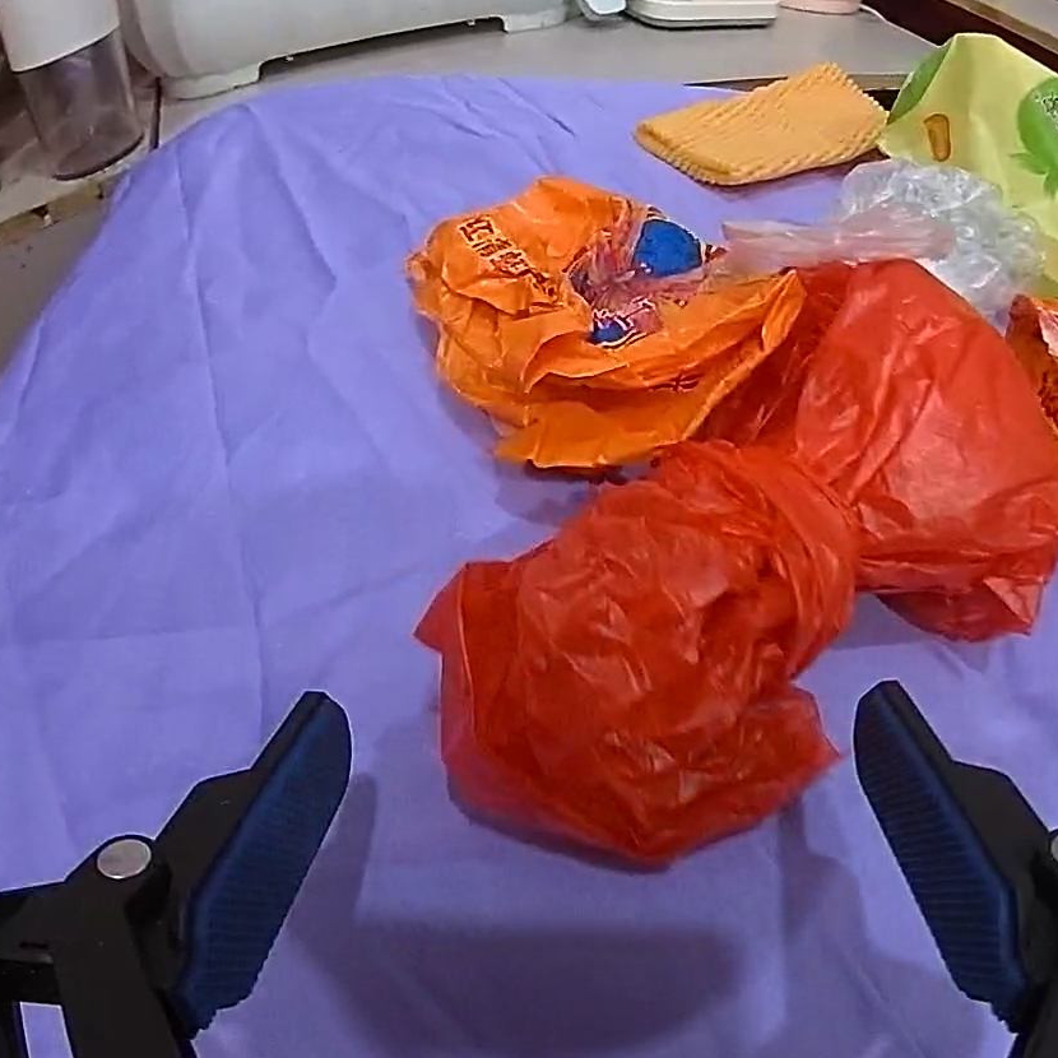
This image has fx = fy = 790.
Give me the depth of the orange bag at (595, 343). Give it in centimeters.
roughly 17.6 cm
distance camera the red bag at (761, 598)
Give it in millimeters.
roughly 123 mm
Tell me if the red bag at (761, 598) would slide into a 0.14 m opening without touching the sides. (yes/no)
yes
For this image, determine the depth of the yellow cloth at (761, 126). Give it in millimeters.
roughly 328 mm
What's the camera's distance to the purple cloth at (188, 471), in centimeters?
roughly 19.7 cm
